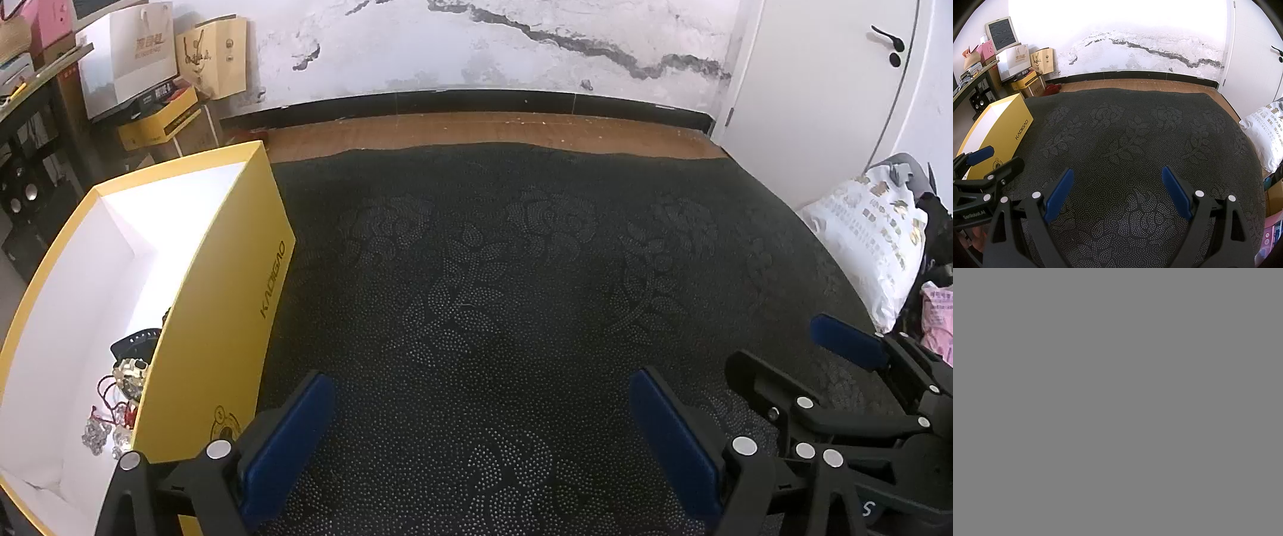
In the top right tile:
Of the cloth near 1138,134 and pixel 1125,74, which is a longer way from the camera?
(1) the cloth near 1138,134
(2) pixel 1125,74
2
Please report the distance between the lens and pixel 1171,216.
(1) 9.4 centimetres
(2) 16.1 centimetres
2
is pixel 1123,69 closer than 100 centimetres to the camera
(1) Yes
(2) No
2
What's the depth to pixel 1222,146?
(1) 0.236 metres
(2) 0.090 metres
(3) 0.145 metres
1
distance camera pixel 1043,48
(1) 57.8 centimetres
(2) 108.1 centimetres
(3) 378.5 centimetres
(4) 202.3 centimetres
2
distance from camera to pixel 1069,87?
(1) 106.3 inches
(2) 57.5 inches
2
